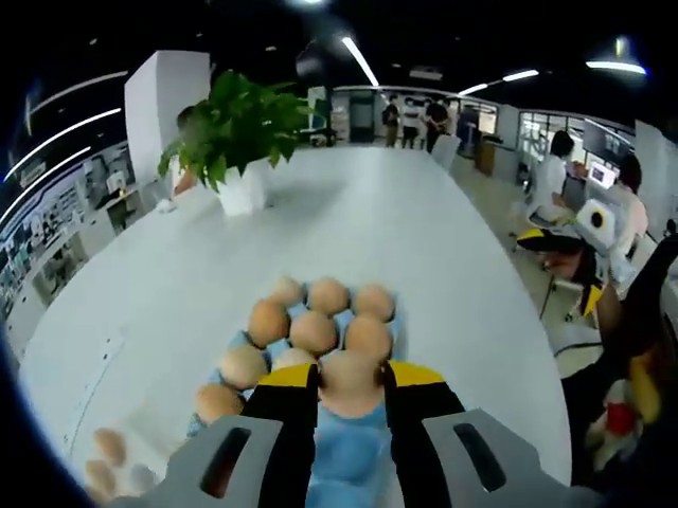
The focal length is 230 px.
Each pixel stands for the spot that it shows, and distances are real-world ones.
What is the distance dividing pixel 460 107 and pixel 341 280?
685.3 centimetres

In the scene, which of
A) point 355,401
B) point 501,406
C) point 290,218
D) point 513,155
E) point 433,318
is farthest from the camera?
point 513,155

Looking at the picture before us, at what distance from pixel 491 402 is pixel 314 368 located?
0.177 meters

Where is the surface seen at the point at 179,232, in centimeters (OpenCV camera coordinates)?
(-43.2, -6.9, 46.3)

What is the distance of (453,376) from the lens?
0.179 metres

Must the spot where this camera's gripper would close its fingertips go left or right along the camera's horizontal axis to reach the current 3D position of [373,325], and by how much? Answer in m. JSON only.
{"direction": "right", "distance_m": 0.025}

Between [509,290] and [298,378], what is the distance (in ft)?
1.034

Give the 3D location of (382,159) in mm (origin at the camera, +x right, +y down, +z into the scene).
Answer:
(183, -497, 1034)

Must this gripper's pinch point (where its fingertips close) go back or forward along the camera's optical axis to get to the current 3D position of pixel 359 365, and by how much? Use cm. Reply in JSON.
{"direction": "back", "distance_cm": 2.1}

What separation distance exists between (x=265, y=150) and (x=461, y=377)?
52.7 cm

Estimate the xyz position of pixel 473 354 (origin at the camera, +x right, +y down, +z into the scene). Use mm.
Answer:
(134, 101, 195)

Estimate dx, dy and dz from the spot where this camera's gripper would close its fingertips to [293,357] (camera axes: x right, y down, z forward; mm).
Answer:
(-35, 20, 23)

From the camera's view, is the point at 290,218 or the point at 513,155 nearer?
the point at 290,218

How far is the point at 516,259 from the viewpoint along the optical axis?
5.375 feet

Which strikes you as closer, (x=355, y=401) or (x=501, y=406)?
(x=355, y=401)

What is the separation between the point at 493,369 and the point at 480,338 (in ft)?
0.142

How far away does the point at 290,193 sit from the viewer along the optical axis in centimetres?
62.6

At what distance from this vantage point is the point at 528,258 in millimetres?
1639

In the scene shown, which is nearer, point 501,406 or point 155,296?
point 501,406

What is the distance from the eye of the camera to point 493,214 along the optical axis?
2.398 meters

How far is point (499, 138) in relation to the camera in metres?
4.482

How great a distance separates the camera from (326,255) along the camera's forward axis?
354 millimetres

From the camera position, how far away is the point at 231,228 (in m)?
0.455

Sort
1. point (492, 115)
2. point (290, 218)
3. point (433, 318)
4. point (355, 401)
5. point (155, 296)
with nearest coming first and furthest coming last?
point (355, 401) → point (433, 318) → point (155, 296) → point (290, 218) → point (492, 115)

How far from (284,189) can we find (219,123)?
339mm

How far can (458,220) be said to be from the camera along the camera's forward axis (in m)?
0.454

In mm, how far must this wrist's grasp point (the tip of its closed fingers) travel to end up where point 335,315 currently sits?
80
